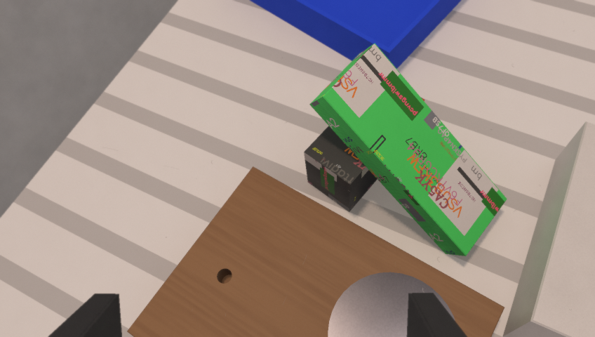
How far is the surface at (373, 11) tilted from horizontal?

0 deg

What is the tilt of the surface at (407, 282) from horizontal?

0 deg

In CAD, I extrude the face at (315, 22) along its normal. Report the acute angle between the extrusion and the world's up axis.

90 deg

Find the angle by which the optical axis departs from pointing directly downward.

28 deg

